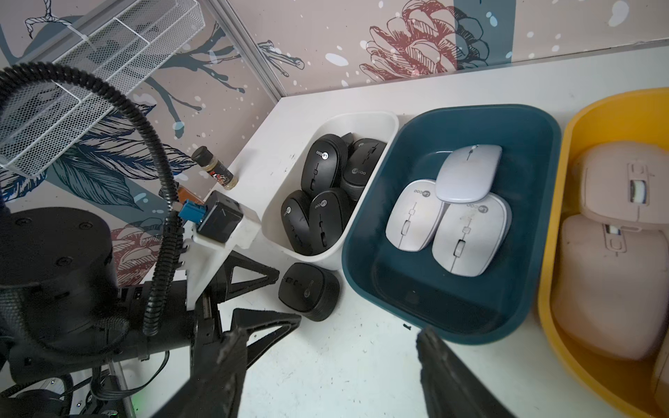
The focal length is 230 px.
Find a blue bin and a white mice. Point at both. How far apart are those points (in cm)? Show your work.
Blue bin: pixel (475, 309), depth ≈ 22.8 cm
White mice: pixel (416, 214), depth ≈ 28.2 cm
Difference in the image plane ≈ 9.3 cm
Depth difference = 28.2 − 22.8 = 5.4 cm
Distance = √(difference in the image plane² + depth difference²) = √(9.3² + 5.4²) = 10.8 cm
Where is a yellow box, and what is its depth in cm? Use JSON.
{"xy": [596, 126], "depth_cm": 22.4}
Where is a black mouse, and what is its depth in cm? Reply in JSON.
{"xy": [328, 151], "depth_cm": 34.1}
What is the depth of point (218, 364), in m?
0.07
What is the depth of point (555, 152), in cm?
20.9
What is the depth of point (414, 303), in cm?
25.7
